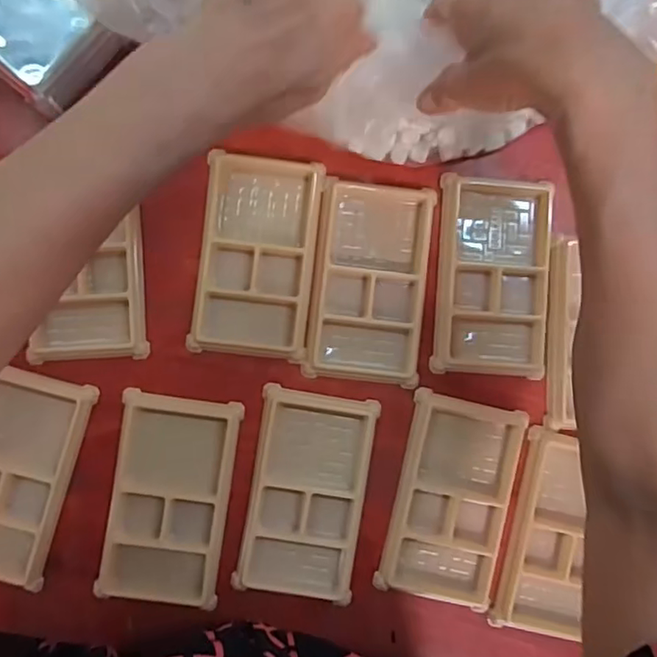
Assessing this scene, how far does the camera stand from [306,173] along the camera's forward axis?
402 mm

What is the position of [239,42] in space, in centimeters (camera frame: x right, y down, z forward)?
(-4.1, -13.2, 26.3)

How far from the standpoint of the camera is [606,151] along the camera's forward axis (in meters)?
0.246

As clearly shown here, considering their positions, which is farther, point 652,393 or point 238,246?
point 238,246

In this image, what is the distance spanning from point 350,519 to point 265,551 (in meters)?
0.061

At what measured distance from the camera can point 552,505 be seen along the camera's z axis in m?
0.422

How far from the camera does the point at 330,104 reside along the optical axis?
38.4 centimetres

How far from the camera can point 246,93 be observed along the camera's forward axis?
0.267 metres

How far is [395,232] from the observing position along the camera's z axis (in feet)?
1.354

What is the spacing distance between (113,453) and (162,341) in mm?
84

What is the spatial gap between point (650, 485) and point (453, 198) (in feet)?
0.711

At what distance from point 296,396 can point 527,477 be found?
17.1cm

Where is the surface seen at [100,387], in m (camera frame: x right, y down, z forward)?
(-0.156, 0.040, 0.385)

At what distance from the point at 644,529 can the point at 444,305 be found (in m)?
0.180

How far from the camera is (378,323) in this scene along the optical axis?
40.4 centimetres

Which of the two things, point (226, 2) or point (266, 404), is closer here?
point (226, 2)

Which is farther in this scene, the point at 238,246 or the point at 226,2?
the point at 238,246

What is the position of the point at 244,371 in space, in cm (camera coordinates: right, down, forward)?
(-5.8, 3.0, 39.5)

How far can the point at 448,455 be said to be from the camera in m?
0.426

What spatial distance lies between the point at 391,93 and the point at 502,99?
108mm

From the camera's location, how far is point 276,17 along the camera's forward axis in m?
0.270
